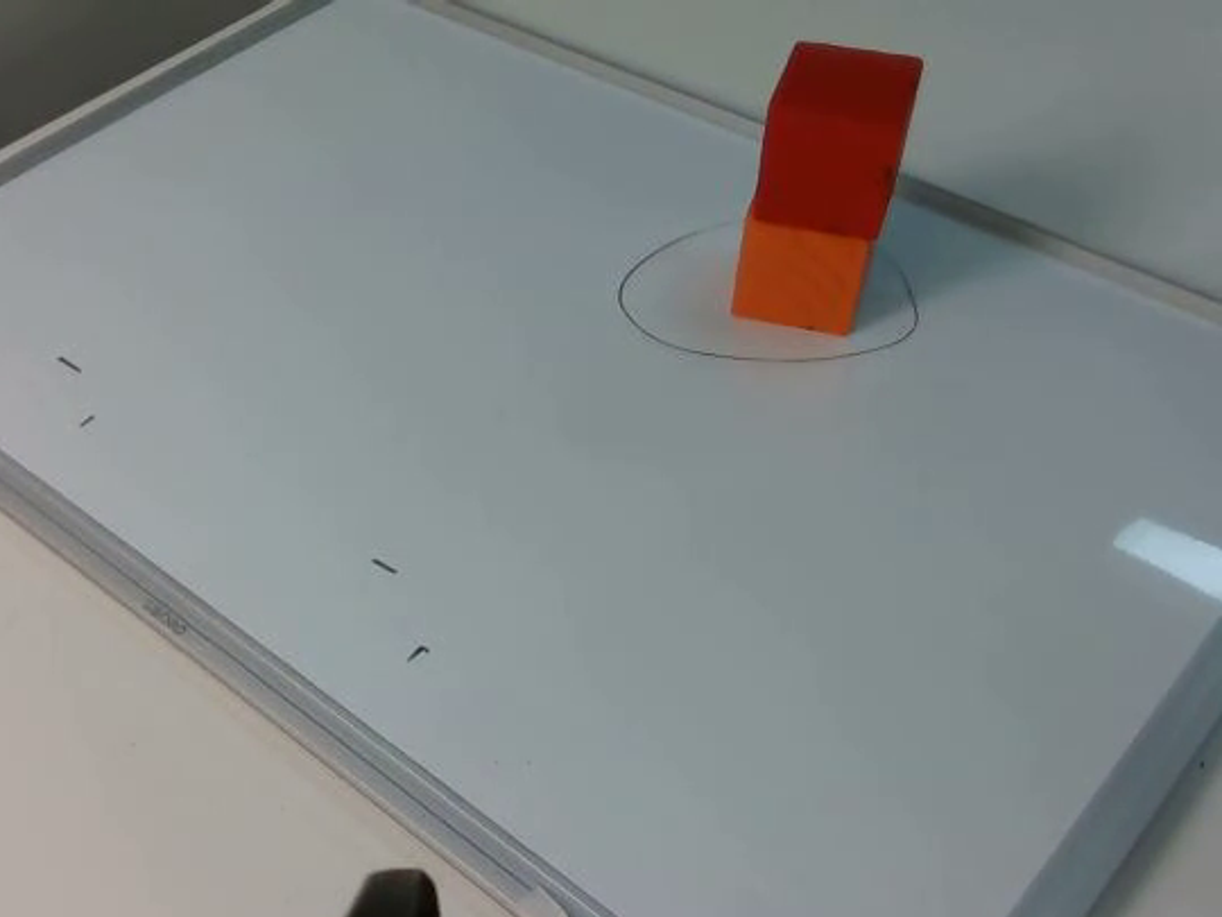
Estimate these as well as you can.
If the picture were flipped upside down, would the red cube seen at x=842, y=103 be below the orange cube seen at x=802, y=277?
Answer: Yes
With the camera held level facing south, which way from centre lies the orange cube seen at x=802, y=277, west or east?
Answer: West
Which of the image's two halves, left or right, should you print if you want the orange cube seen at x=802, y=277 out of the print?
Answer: Left
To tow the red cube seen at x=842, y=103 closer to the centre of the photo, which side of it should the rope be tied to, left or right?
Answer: Left
